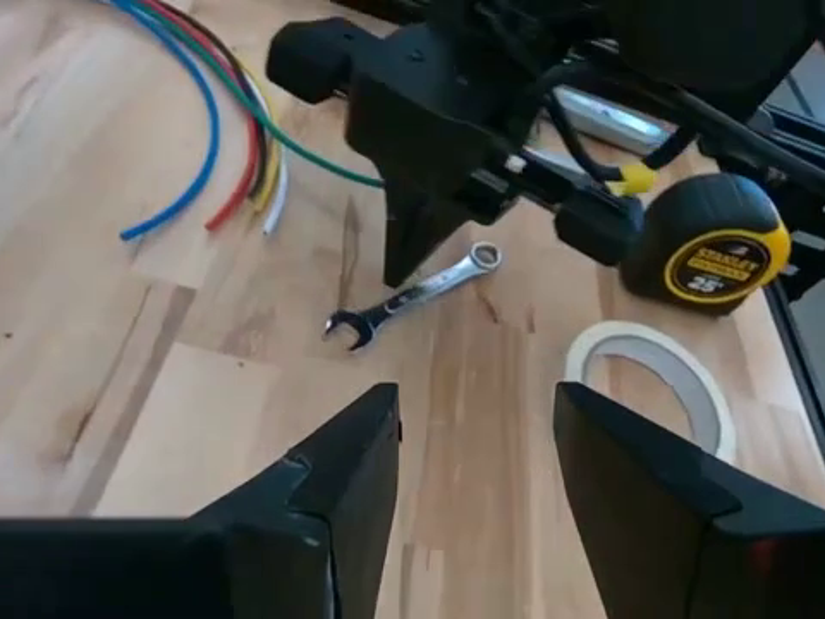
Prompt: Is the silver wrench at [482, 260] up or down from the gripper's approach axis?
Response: Move down.

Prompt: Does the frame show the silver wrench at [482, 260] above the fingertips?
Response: Yes.

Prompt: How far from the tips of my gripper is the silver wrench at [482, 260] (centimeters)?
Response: 23.4 centimeters away.

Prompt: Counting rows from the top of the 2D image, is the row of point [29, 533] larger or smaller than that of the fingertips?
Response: The row number is larger for point [29, 533].

